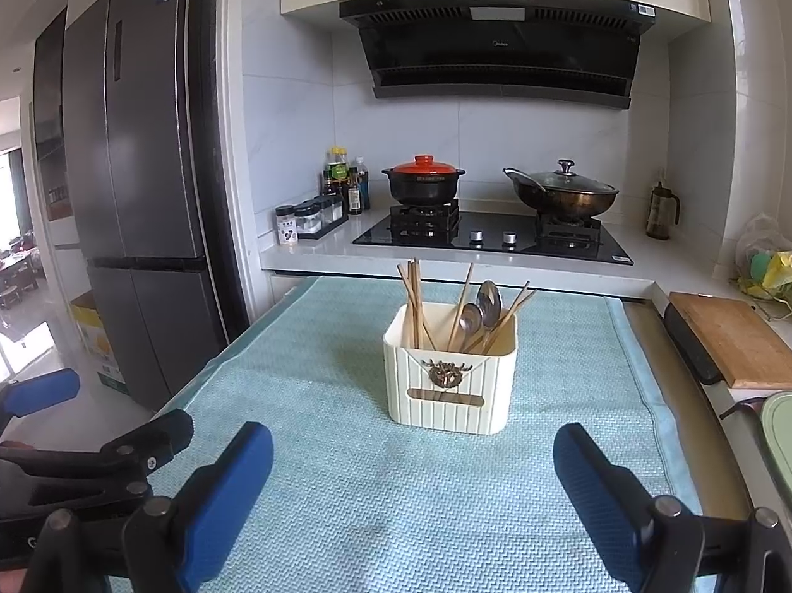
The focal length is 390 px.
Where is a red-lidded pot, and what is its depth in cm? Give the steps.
Location: (422, 182)
Edges: (389, 180), (457, 180)
Apparent size = 457 − 389 = 68 px
True size ≈ 20.3 cm
Depth = focal length × true size ÷ apparent size = 390 × 20.3 ÷ 68 = 116.4 cm
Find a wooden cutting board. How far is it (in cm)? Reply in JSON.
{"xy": [741, 344], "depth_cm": 48.8}
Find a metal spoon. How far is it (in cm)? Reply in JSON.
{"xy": [472, 315], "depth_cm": 54.3}
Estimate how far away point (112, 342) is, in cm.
141.9
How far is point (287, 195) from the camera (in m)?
1.139
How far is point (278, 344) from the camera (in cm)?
70.8
